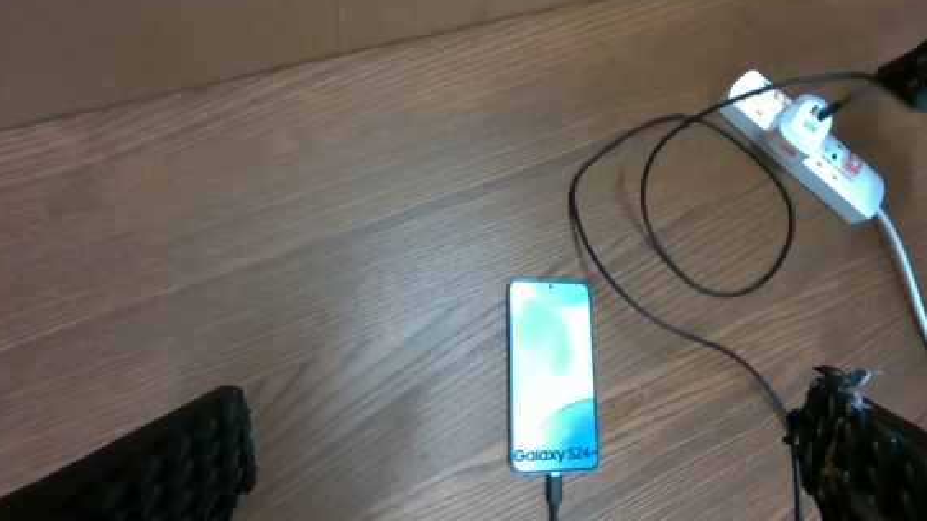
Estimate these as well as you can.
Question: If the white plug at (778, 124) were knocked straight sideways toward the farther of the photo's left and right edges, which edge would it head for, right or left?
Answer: left

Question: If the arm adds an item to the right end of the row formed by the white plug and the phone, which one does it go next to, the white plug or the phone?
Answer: the white plug

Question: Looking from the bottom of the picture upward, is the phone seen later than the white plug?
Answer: no

